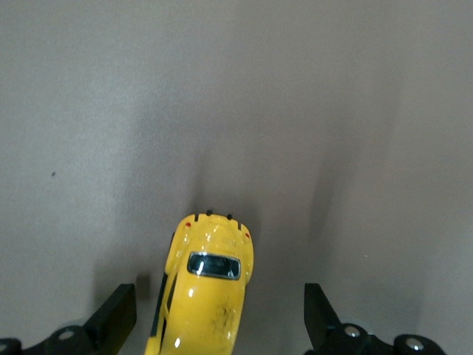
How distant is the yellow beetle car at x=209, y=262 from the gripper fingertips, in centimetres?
I estimate 4.3 cm.

